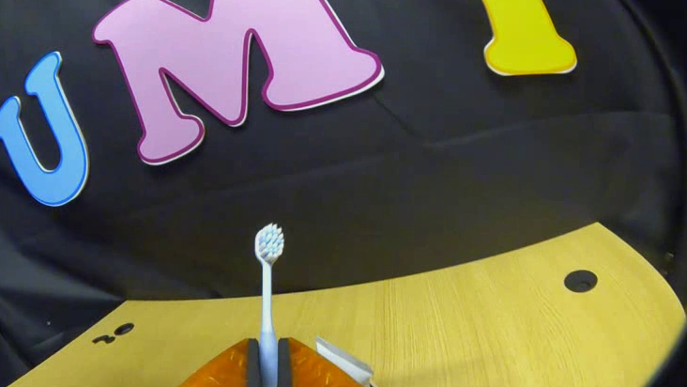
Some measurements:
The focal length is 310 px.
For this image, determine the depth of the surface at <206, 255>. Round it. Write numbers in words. forty-seven centimetres
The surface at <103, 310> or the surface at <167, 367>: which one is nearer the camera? the surface at <167, 367>
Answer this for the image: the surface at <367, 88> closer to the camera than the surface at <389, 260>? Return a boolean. true
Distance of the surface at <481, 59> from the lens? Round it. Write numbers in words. thirty-two centimetres
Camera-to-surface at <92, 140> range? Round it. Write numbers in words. thirty-five centimetres
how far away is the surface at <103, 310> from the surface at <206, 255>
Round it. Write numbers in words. fifty-one centimetres
